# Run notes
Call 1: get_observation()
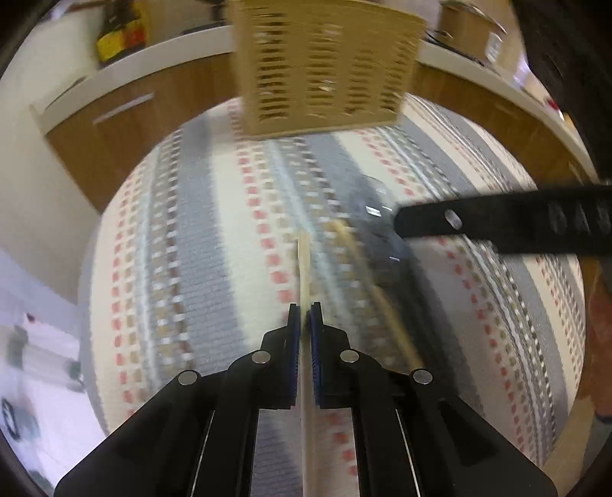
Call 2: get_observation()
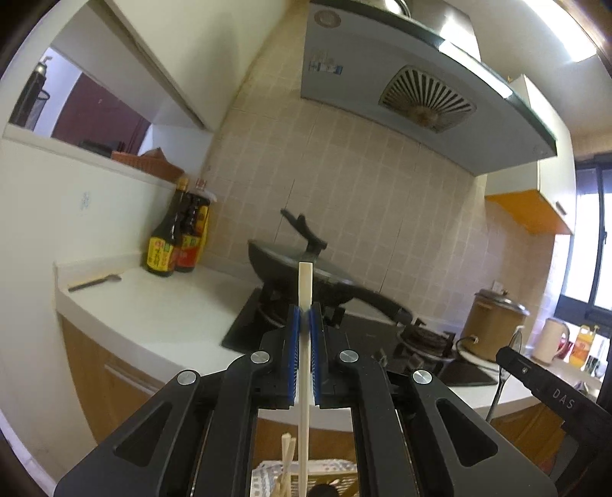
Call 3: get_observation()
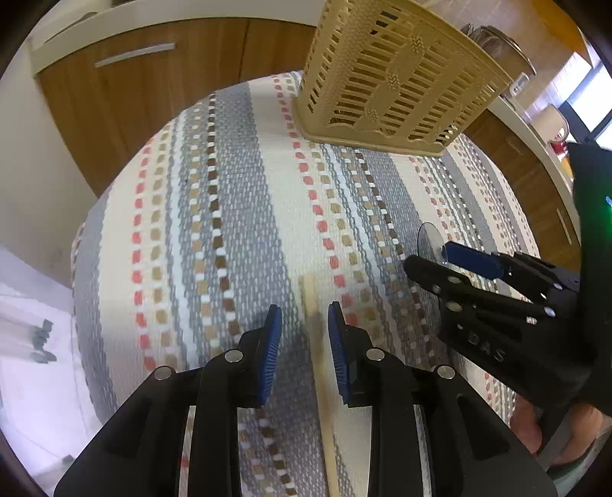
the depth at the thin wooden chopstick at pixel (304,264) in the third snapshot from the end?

The distance from the camera to the thin wooden chopstick at pixel (304,264) in the third snapshot from the end is 144 millimeters.

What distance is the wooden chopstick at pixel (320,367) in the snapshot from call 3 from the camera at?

The depth of the wooden chopstick at pixel (320,367) in the snapshot from call 3 is 124 millimeters.

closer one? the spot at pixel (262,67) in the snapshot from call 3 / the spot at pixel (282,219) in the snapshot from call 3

Between the spot at pixel (262,67) in the snapshot from call 3 and the spot at pixel (282,219) in the snapshot from call 3, the one closer to the camera is the spot at pixel (282,219) in the snapshot from call 3.

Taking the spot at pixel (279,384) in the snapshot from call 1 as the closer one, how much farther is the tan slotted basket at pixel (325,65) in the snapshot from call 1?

The extra depth of the tan slotted basket at pixel (325,65) in the snapshot from call 1 over the spot at pixel (279,384) in the snapshot from call 1 is 85 millimeters.

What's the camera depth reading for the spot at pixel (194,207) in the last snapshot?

The estimated depth of the spot at pixel (194,207) in the last snapshot from the camera is 138 millimeters.

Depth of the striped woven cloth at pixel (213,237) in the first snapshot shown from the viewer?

From the lens, the striped woven cloth at pixel (213,237) in the first snapshot shown is about 154 millimeters away.

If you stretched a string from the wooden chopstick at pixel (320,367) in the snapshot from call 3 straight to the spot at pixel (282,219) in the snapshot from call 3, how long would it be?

The 3D distance between the wooden chopstick at pixel (320,367) in the snapshot from call 3 and the spot at pixel (282,219) in the snapshot from call 3 comes to 95 millimeters.

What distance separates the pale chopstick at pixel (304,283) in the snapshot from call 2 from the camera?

Looking through the camera, the pale chopstick at pixel (304,283) in the snapshot from call 2 is about 130 millimeters away.

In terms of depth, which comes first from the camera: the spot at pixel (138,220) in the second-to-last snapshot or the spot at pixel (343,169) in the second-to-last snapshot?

In the depth comparison of the spot at pixel (138,220) in the second-to-last snapshot and the spot at pixel (343,169) in the second-to-last snapshot, the closer one is the spot at pixel (138,220) in the second-to-last snapshot.

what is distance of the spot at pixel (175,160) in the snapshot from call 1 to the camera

The z-distance from the camera to the spot at pixel (175,160) in the snapshot from call 1 is 195 millimeters.

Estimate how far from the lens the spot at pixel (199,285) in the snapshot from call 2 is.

The camera's distance to the spot at pixel (199,285) in the snapshot from call 2 comes out to 599 millimeters.

